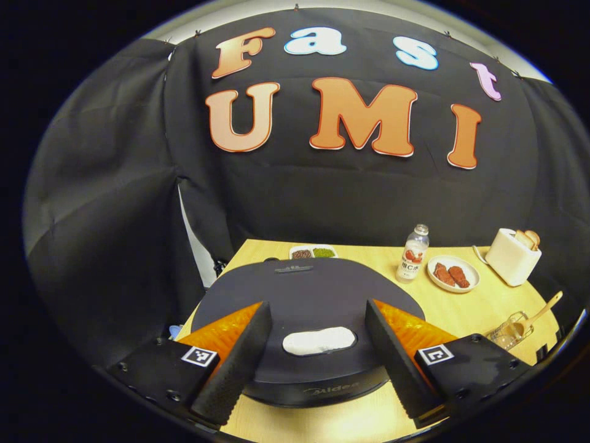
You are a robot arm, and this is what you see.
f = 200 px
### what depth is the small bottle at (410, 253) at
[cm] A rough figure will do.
around 45 cm

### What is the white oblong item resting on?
The dark Midea appliance

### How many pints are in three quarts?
There are six pints in three quarts.

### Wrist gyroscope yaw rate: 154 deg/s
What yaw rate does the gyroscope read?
The gyroscope reads a yaw rate of 154 deg/s.

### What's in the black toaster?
The toaster is white, not black, and it has bread in it.

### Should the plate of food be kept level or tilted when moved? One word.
Level

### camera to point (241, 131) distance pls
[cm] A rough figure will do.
around 64 cm

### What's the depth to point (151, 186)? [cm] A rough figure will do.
around 62 cm

